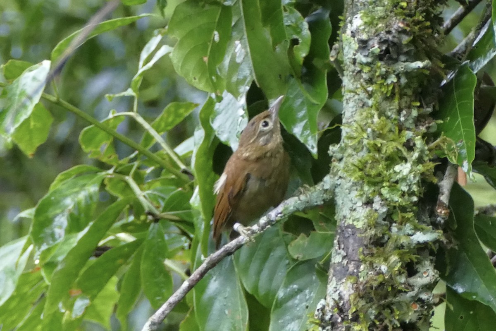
Please determine whether the point at (x=344, y=176) is closer to the camera than the brown bird.
Yep
Measure how far the brown bird seen at (x=253, y=173) and the green leaf seen at (x=203, y=173) are from each other. Measure in millimeters.
About 185 mm
camera to the green leaf seen at (x=203, y=173) distance pls
Measure in millimeters.
About 679 mm
What depth would a depth sensor at the camera report for the point at (x=477, y=61)? Measure in millimeters.
About 602 mm
What's the distance from my viewpoint to the point at (x=332, y=183)? Measure in millimeters.
About 623 mm
Need depth of the point at (x=351, y=199) from the camera. Measure in millimeters.
About 605 mm
